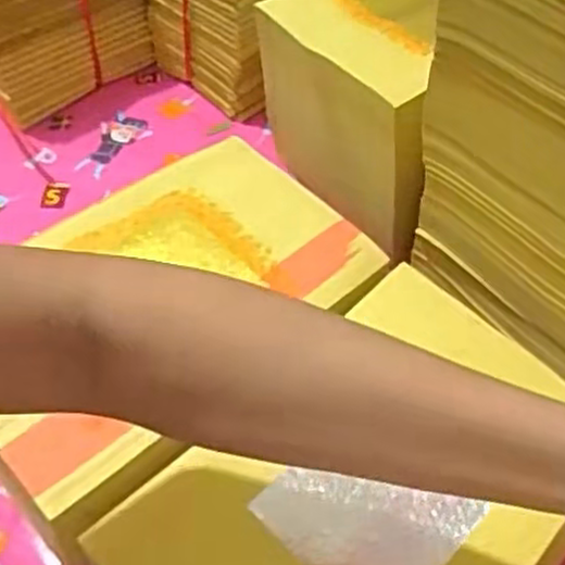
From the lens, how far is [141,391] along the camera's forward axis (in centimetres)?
31.8

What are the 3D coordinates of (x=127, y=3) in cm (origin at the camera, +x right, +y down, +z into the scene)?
(-13.8, -25.2, 71.2)

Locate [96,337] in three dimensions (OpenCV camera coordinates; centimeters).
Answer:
(-6.4, 1.8, 30.2)

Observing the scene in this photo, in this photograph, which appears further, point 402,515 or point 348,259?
point 348,259

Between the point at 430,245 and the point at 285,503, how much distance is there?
199mm

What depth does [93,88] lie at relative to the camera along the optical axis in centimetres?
72.8

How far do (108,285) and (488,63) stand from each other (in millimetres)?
215

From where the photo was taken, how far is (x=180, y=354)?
0.305 meters

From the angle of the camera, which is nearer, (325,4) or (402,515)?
(402,515)

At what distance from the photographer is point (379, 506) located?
409 millimetres

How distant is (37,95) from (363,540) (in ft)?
1.550

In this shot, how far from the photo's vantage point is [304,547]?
1.317 feet

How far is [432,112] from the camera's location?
0.448 metres

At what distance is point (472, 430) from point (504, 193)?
0.616ft

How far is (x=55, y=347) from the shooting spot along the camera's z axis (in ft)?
0.983

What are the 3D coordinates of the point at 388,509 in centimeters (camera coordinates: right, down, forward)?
(5.4, 10.9, 40.9)

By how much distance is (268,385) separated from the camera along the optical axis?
30.3 centimetres

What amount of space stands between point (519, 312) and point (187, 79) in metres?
0.394

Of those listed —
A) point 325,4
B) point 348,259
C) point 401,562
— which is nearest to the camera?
point 401,562

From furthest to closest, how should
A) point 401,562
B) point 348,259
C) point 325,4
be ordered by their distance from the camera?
point 325,4 → point 348,259 → point 401,562

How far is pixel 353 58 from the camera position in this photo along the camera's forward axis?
0.505 m

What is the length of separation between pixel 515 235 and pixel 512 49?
0.121 metres
